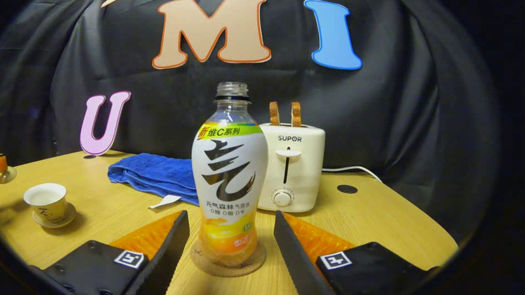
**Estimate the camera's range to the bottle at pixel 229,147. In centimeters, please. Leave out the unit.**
12.3

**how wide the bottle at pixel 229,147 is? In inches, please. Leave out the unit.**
2.2

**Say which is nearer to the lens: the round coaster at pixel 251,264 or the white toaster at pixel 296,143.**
round coaster

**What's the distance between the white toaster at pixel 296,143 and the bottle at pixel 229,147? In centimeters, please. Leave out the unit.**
16.6

